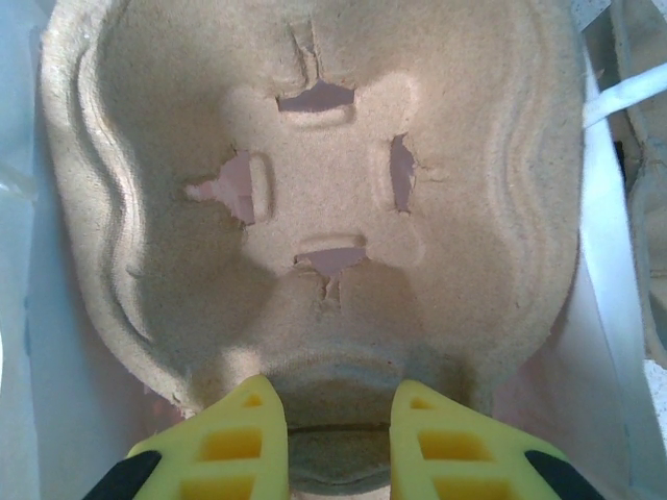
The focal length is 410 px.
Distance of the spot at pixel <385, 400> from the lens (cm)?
8 cm
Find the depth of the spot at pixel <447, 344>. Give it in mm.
96 mm
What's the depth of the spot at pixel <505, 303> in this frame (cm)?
9 cm
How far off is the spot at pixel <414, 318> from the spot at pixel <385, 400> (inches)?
1 in
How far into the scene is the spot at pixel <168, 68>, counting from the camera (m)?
0.09 m
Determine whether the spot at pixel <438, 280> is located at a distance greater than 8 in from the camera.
No
